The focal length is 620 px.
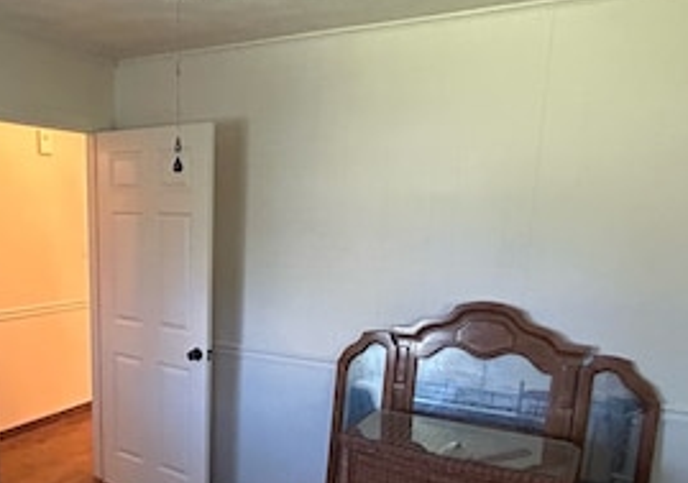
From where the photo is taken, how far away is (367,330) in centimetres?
288

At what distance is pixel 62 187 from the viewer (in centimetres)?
429

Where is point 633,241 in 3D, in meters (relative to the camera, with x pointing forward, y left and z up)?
(2.57, -0.99, -0.03)

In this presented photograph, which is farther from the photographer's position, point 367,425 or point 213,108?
point 213,108

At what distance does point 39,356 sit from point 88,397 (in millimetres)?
626

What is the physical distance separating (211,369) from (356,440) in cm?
96

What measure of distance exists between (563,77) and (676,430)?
136cm

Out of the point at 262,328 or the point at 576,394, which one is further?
the point at 262,328

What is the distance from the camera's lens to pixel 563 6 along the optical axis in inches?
103

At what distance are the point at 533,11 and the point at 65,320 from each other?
11.5 ft

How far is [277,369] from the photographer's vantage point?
121 inches

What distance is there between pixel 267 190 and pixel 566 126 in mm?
1259

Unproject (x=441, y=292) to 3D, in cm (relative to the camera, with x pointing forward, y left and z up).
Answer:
(279, -37, -24)

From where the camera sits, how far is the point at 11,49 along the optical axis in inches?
104

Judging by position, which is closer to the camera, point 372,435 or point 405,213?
point 372,435

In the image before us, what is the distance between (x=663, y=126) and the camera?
2.53 m

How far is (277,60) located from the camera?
9.91 feet

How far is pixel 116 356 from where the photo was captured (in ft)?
10.3

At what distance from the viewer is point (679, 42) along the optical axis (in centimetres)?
252

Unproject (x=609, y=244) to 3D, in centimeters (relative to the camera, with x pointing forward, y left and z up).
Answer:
(259, -92, -4)

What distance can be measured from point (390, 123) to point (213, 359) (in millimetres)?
1421
